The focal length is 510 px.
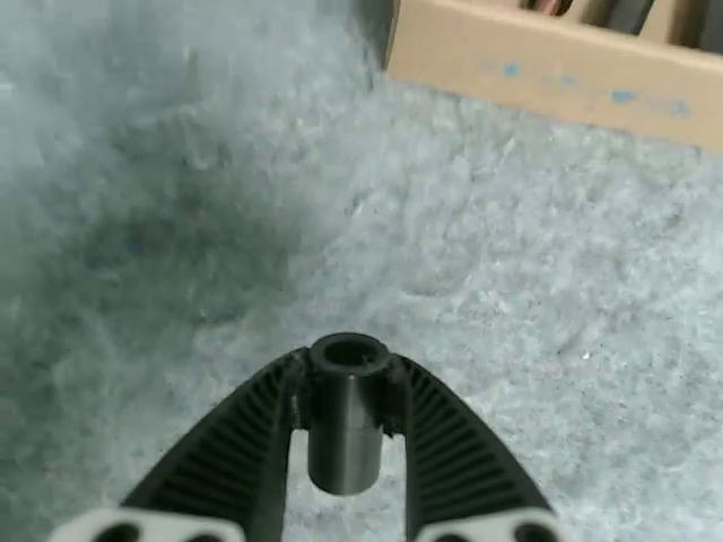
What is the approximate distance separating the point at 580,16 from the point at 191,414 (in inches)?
9.30

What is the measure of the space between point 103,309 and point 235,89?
0.100 meters

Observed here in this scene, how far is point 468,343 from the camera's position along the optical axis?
0.654 feet

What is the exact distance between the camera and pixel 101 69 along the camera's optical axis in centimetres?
20.4

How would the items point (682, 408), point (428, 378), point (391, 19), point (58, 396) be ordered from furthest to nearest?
1. point (391, 19)
2. point (682, 408)
3. point (58, 396)
4. point (428, 378)

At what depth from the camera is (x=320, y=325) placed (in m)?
0.194

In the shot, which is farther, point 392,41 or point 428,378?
point 392,41

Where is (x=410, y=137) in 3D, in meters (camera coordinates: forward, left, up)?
(0.214, -0.016, 0.057)

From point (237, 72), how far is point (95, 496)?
0.549 ft

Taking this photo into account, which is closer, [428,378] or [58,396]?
[428,378]

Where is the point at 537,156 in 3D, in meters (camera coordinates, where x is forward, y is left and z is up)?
(0.220, -0.071, 0.050)

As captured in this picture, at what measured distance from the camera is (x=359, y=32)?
22.1 centimetres

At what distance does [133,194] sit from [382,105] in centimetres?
10.6

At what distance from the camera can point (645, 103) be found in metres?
0.207

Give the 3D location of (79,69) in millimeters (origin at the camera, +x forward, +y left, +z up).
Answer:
(203, 116, 80)

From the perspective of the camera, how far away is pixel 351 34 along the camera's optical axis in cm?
22.1

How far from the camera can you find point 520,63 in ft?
0.637

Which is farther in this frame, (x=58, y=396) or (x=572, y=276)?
(x=572, y=276)

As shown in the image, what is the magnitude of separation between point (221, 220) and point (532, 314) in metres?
0.128

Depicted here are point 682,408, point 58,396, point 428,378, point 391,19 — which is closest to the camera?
point 428,378

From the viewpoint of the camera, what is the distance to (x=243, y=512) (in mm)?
79

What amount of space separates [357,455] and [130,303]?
0.376ft

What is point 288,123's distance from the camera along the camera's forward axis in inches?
8.23
